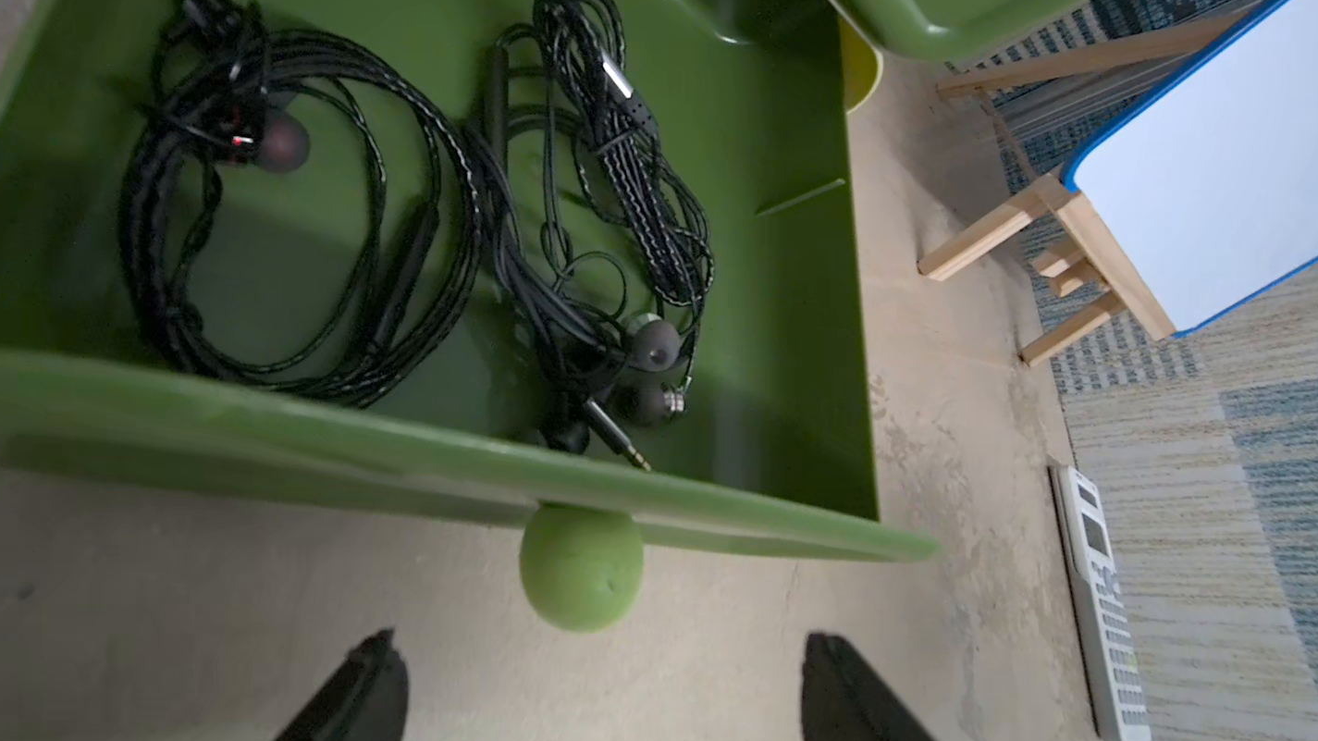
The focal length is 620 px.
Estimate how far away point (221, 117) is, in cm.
11.1
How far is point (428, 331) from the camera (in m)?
0.14
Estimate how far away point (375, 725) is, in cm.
7.6
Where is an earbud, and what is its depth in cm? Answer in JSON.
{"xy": [654, 339], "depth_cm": 14.9}
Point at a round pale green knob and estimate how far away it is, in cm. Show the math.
Pixel: (580, 548)
Edge pixels: (519, 562), (640, 577)
Size in the image = √((640 − 519)² + (577 − 562)²) = 122 px
True size ≈ 2.2 cm
Depth = focal length × true size ÷ size in the image = 620 × 2.2 ÷ 122 = 11.2 cm
